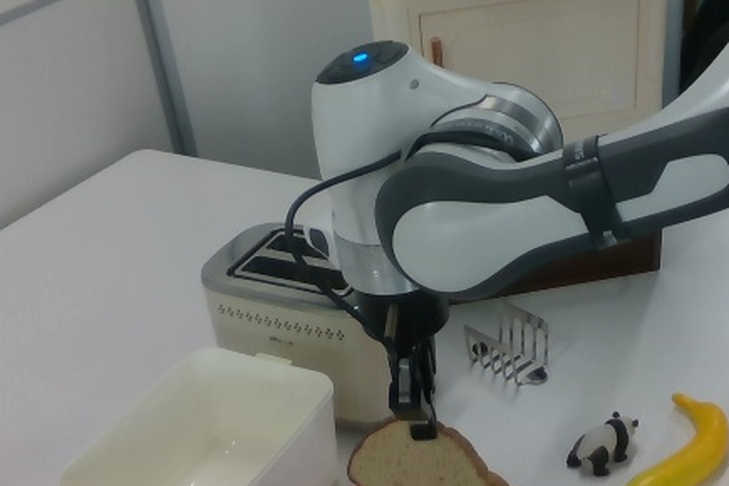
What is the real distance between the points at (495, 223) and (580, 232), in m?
0.05
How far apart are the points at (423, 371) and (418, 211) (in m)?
0.26
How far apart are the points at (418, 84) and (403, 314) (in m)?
0.19
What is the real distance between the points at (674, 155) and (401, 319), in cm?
29.2
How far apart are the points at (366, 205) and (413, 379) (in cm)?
17.7
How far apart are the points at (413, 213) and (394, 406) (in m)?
0.24
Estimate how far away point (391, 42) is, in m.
0.72
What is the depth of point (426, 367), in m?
0.85
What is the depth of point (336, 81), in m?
0.70
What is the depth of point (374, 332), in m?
0.82
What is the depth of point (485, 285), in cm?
64.7
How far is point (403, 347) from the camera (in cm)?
81.7
